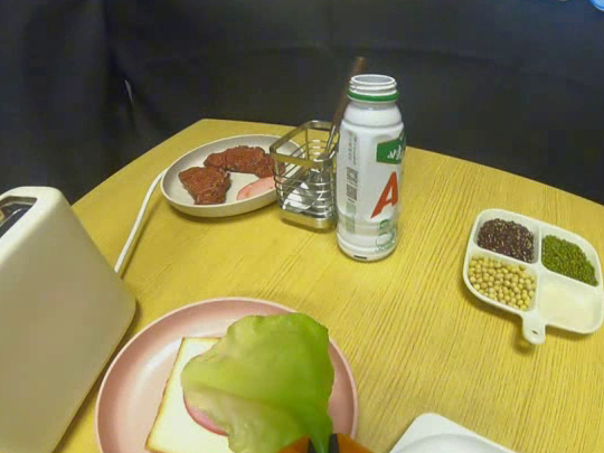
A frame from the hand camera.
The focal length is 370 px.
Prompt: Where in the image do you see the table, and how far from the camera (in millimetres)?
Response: [427, 349], 284 millimeters

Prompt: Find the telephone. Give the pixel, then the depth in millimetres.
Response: no telephone in view

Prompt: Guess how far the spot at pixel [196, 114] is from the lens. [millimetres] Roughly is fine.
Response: about 832 millimeters

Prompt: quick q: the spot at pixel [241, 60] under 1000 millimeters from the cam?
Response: yes

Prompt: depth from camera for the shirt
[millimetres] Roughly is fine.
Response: can't see any shirt

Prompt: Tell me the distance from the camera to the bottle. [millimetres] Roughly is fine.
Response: about 301 millimeters

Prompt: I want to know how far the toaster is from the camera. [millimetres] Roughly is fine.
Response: about 194 millimeters

